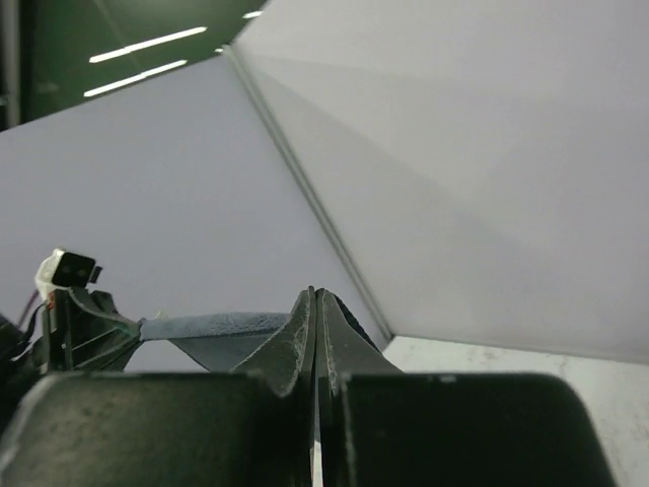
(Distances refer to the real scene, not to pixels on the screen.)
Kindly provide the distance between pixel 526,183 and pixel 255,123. 663 millimeters
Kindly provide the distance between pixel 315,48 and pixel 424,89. 263 millimeters
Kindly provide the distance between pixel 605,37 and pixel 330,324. 625 millimeters
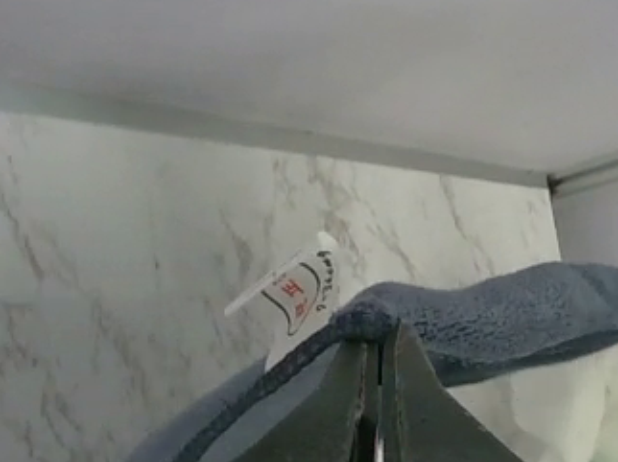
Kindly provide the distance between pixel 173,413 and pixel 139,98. 208 millimeters
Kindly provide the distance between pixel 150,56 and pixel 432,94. 227 millimeters
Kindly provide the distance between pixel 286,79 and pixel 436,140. 224 millimeters
